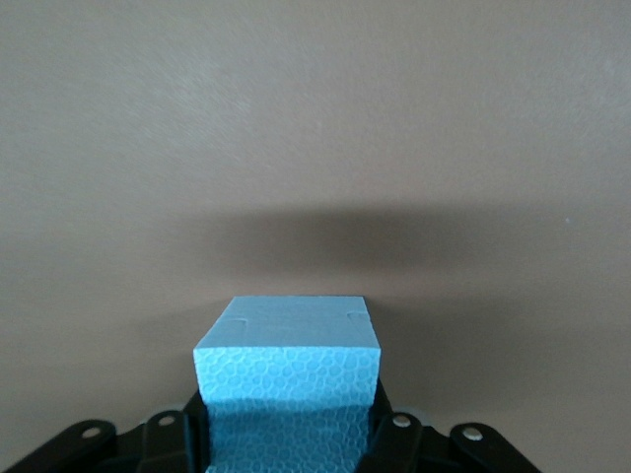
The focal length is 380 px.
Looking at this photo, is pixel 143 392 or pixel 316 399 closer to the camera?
pixel 316 399

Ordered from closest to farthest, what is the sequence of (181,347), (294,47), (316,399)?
(316,399), (294,47), (181,347)

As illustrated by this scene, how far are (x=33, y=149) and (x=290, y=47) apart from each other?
0.115 metres

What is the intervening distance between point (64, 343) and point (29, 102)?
0.106 meters

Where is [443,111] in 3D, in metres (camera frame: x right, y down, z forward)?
(0.053, -0.055, 0.163)

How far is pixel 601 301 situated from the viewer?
18.5 centimetres

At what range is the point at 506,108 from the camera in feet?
0.537

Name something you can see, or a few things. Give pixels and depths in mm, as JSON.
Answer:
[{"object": "blue block", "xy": [286, 370], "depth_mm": 125}]

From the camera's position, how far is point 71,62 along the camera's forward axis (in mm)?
152

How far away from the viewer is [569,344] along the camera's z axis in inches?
7.44

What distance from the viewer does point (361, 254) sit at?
0.176m

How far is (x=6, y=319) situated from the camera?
0.566 feet

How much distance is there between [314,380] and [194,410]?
4.0cm

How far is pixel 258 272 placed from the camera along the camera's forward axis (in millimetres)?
175

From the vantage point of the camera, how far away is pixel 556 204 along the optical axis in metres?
0.174

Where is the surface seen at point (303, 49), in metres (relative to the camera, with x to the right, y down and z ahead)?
(-0.006, -0.078, 0.155)

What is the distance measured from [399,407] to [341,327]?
8.2cm

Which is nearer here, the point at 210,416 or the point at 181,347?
the point at 210,416
